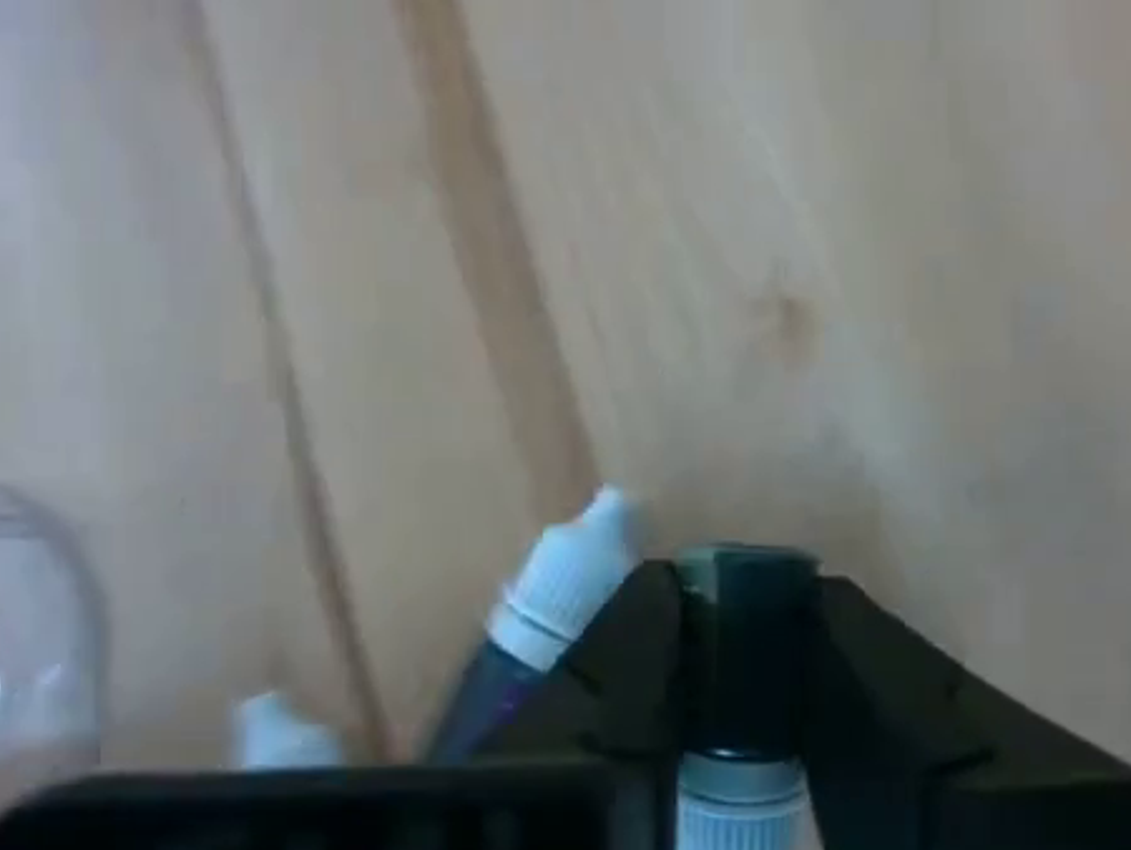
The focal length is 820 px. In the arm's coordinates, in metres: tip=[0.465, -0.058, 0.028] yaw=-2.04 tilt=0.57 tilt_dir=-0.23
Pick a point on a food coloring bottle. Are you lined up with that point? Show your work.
Food coloring bottle: at (740, 660)
Spot straight below the gripper: (746, 603)
Offset right in the picture ≈ 0.000 m
Offset up in the picture ≈ -0.007 m
Picture right, in the arm's axes = (cos(yaw), sin(yaw)) = (cos(-2.04), sin(-2.04)) = (-0.452, -0.892)
Picture up, in the arm's axes = (-sin(yaw), cos(yaw)) = (0.892, -0.452)
Move = offset right * picture right + offset up * picture up = 0.000 * (-0.452, -0.892) + (-0.007) * (0.892, -0.452) = (-0.006, 0.003) m
Target = tip + move = (0.465, -0.058) + (-0.006, 0.003) = (0.459, -0.055) m
Length of the move = sqrt((-0.006)^2 + 0.003^2) = 0.007 m
Lined up (within 0.02 m)? 0.007 < 0.02, so yes
